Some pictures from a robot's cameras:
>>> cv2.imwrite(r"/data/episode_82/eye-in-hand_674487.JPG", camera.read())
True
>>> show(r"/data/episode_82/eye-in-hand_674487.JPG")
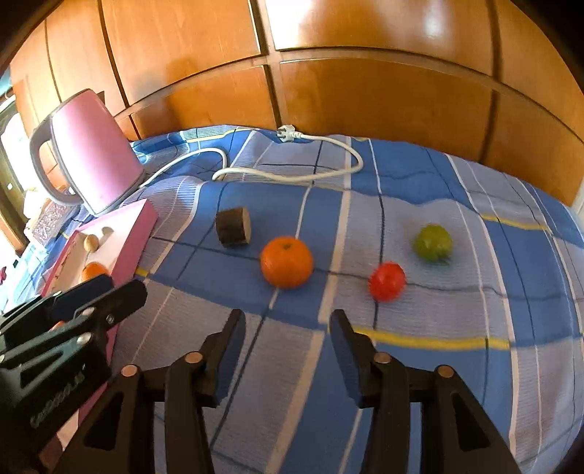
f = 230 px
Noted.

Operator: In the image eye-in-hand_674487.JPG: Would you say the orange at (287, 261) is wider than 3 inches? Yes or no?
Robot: no
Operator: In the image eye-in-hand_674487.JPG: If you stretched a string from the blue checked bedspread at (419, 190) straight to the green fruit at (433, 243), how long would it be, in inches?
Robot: 3.8 inches
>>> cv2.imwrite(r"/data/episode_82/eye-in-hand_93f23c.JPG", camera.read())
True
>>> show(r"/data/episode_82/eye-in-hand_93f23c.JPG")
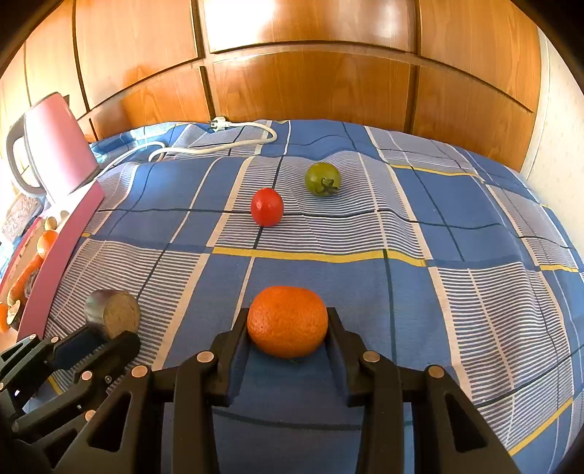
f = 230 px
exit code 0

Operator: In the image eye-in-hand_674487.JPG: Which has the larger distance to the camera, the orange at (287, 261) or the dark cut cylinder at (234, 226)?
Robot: the dark cut cylinder
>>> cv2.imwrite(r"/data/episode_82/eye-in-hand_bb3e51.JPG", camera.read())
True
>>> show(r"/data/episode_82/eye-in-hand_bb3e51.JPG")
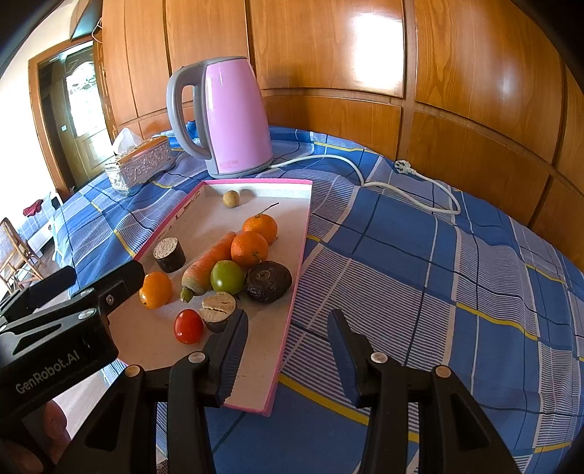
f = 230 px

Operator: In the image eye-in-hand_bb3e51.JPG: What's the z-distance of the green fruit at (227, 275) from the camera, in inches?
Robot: 7.5 inches
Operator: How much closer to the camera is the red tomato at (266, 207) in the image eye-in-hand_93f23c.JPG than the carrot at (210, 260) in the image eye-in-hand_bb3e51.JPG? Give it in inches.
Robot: 1.8 inches
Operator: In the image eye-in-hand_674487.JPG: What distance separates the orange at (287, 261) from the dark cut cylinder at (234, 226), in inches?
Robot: 2.5 inches
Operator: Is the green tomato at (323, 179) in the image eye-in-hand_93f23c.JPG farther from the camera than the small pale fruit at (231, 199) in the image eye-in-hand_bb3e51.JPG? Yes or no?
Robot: no
